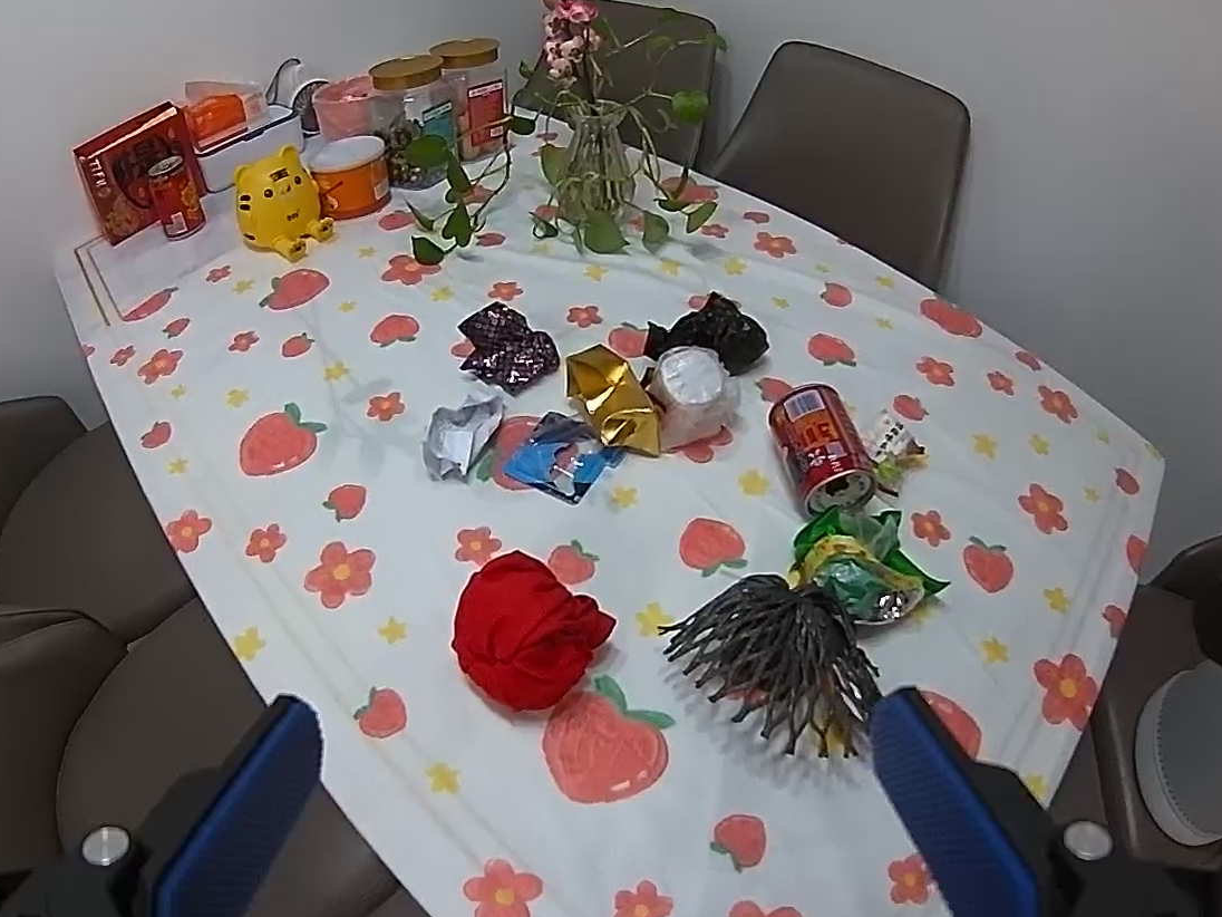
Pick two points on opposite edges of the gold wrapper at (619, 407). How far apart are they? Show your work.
Real size: about 10.4 cm
Edge pixels: (578, 353), (656, 456)
Apparent size = sqrt((656 - 578)^2 + (456 - 353)^2) = 129 px
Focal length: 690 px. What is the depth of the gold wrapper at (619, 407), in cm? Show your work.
Distance from the camera = focal length * real size / apparent size = 690 * 10.4 / 129 = 55.6 cm
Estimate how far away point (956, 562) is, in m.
0.496
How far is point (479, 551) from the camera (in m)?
0.496
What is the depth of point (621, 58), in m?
1.174
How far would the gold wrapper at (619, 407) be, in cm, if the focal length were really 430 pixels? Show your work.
Distance from the camera = focal length * real size / apparent size = 430 * 10.4 / 129 = 34.7 cm
